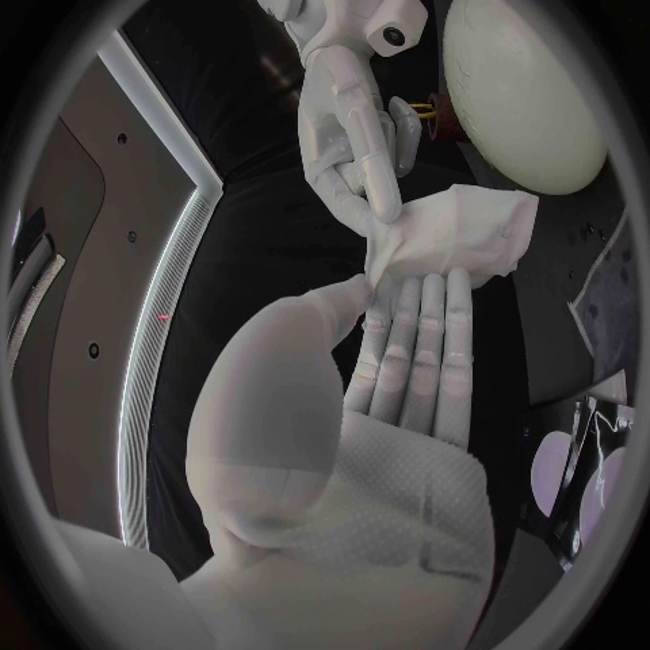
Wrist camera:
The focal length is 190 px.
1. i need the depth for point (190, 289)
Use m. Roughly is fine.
Maybe 0.96 m.
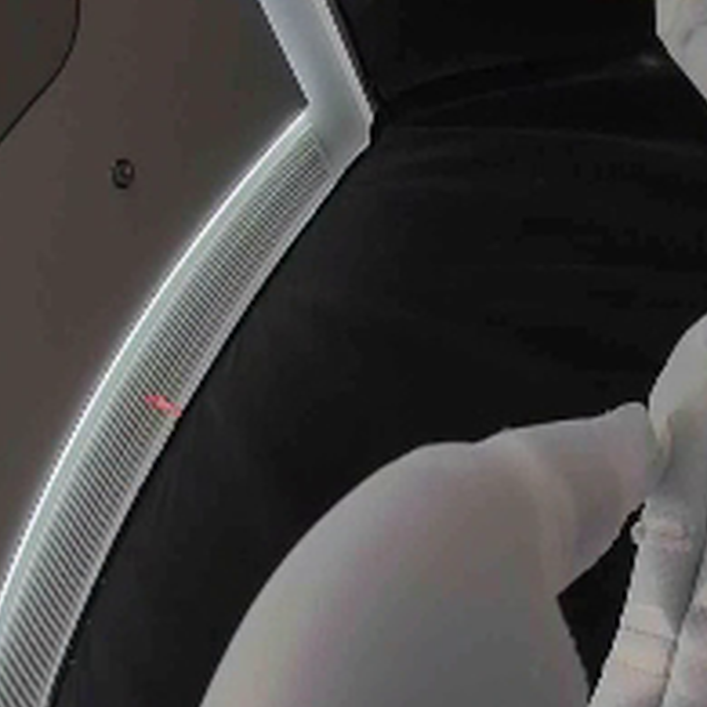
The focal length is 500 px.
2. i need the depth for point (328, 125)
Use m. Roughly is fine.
Maybe 1.52 m.
